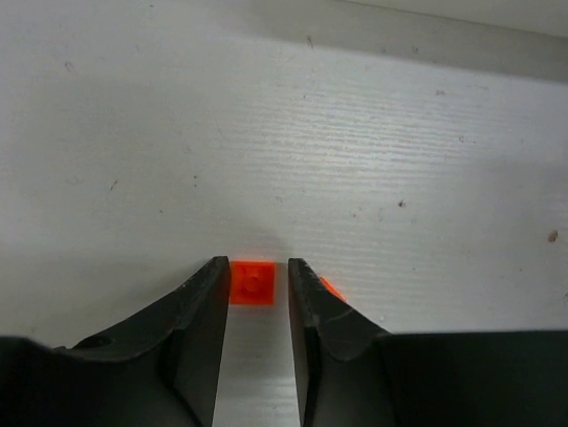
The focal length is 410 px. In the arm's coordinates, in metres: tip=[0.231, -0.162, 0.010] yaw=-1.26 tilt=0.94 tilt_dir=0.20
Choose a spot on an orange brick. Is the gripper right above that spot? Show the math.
Orange brick: pixel (253, 283)
Where the gripper would land: (263, 266)
Error right in the picture ≈ -0.004 m
Error up in the picture ≈ -0.007 m
Picture right, in the arm's axes = (cos(yaw), sin(yaw)) = (cos(-1.26), sin(-1.26)) = (0.306, -0.952)
Picture up, in the arm's axes = (-sin(yaw), cos(yaw)) = (0.952, 0.306)
Move = error right × picture right + error up × picture up = -0.004 × (0.306, -0.952) + (-0.007) × (0.952, 0.306) = (-0.008, 0.002) m
Target = tip + move = (0.231, -0.162) + (-0.008, 0.002) = (0.223, -0.160) m
Length of the move = √((-0.008)² + 0.002²) = 0.008 m
Lined up (within 0.02 m)? 0.008 < 0.02, so yes
